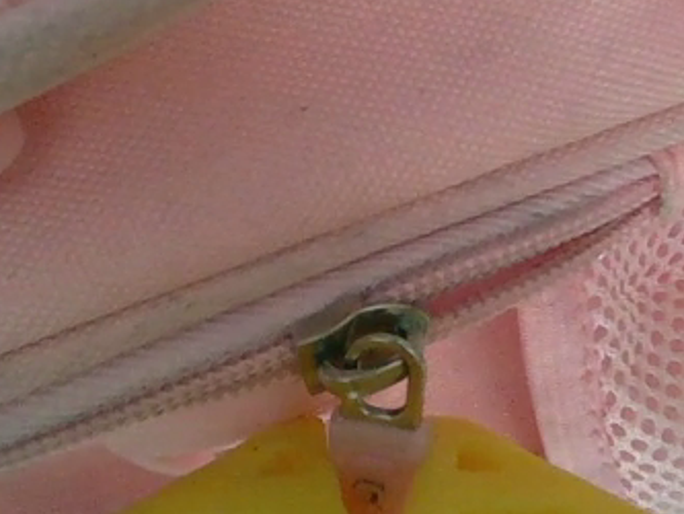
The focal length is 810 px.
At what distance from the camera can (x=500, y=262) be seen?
0.088 meters

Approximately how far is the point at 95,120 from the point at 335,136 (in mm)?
24

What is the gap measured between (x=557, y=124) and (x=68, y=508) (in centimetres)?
7.6

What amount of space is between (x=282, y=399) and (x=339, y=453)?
0.011 m

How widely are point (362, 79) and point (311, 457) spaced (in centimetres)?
3.9

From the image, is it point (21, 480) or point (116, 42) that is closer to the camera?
point (116, 42)

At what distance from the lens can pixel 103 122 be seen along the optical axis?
0.078m

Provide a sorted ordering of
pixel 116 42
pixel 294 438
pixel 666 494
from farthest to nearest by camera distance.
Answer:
pixel 666 494, pixel 294 438, pixel 116 42

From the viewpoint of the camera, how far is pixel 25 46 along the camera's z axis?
2.54 inches

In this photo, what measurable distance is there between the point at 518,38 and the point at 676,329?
0.053m

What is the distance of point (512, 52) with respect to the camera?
8.2 centimetres

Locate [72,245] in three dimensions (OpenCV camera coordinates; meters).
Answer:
(-0.026, -0.001, 0.080)

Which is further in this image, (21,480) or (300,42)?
(21,480)

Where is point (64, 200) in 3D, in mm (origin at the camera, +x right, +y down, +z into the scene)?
(-27, -6, 79)

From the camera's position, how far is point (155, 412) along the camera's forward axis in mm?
88

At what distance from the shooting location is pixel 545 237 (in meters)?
0.087

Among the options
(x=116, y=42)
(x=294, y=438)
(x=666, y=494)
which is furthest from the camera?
(x=666, y=494)

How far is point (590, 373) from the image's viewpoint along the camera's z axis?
0.358ft

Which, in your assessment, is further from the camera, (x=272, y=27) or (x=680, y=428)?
(x=680, y=428)

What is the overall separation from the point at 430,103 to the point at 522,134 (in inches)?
0.43

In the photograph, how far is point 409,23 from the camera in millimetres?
79

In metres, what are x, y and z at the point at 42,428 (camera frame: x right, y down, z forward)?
(-0.030, 0.017, 0.084)

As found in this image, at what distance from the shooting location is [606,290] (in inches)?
4.17
